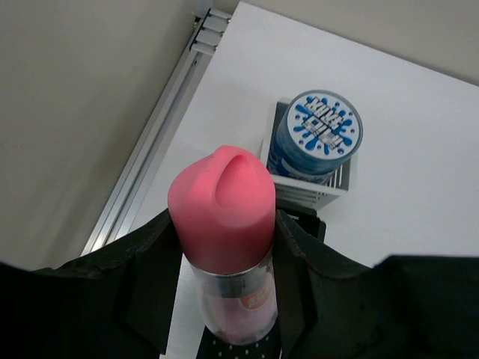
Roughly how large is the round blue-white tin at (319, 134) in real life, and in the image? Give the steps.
Actual size ≈ 7.5 cm
Endpoints: (297, 178), (339, 95)
Size in the image = √((339 − 297)² + (178 − 95)²) = 93 px
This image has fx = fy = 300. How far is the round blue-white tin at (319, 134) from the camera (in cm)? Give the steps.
Distance from the camera = focal length × actual size / size in the image = 300 × 7.5 / 93 = 24.2 cm
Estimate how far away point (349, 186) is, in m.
0.252
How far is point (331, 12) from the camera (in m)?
0.426
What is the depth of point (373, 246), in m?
0.347
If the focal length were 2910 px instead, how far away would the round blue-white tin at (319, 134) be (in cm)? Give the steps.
Distance from the camera = focal length × actual size / size in the image = 2910 × 7.5 / 93 = 234.7 cm
